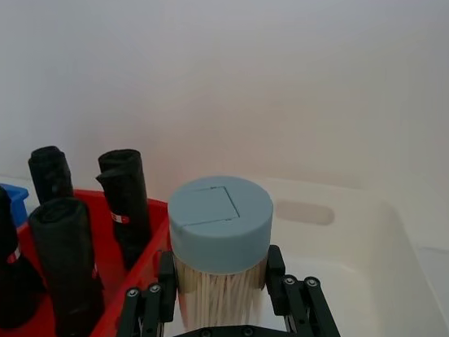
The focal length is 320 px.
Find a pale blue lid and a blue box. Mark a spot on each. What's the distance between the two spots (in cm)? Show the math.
Pale blue lid: at (220, 215), depth ≈ 13.3 cm
Blue box: at (19, 192), depth ≈ 46.6 cm
Difference in the image plane ≈ 28.7 cm
Depth difference = 46.6 - 13.3 = 33.3 cm
Straight-line distance = sqrt(difference in the image plane^2 + depth difference^2) = sqrt(28.7^2 + 33.3^2) = 44.0 cm
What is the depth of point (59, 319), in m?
0.293
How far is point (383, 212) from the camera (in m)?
0.366
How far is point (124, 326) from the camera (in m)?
0.123
